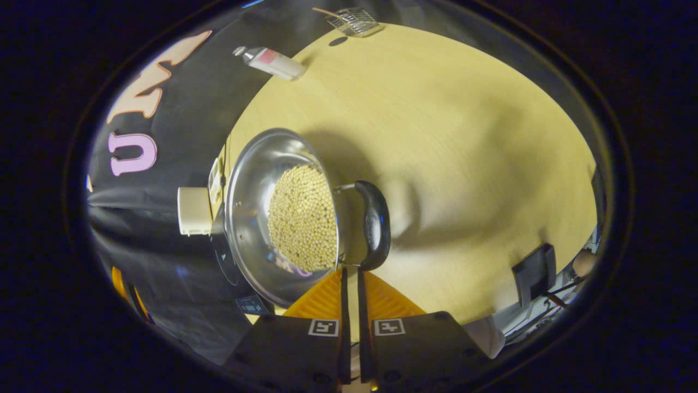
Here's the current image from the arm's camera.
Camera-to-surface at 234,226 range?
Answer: 27 cm
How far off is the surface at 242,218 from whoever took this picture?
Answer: 28 cm
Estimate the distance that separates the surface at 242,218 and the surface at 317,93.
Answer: 30 cm
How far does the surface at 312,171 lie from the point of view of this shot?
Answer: 24 cm
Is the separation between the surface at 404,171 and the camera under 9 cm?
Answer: no
